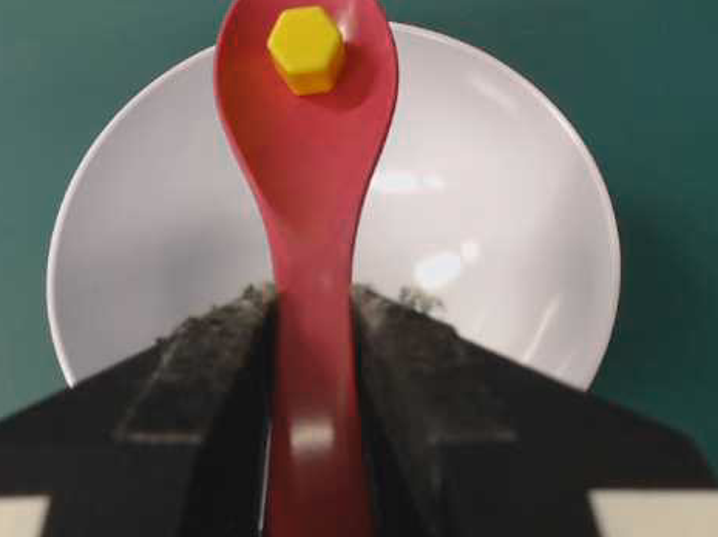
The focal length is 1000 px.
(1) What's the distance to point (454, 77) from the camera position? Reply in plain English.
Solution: Maybe 30.8 centimetres.
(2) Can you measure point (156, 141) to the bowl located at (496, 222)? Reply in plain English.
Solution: Approximately 10.8 centimetres.
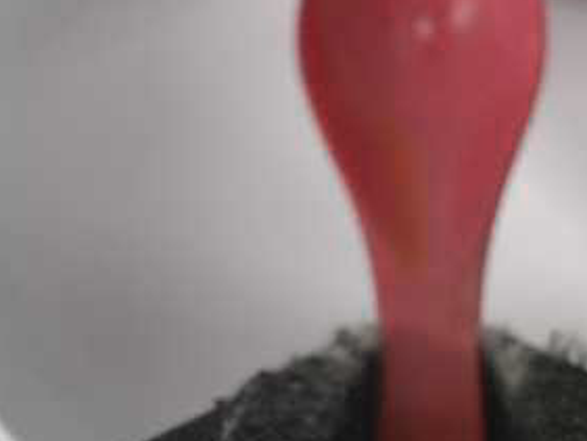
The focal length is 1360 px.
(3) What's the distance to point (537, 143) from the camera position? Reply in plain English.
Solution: Maybe 24.4 centimetres.
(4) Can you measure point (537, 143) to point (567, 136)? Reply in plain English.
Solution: Approximately 0.5 centimetres.
